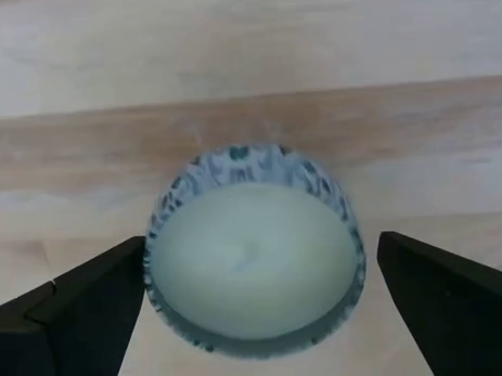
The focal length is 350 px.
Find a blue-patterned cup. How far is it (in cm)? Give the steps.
Position in the image: (284, 173)
Edges: (145, 251), (363, 251)
Size in pixels = 363 - 145 = 218 px
Real size: about 6.0 cm
Distance from the camera = focal length * real size / size in pixels = 350 * 6.0 / 218 = 9.6 cm
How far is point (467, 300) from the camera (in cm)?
7.1
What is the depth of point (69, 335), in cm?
6.5
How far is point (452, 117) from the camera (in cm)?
11.0
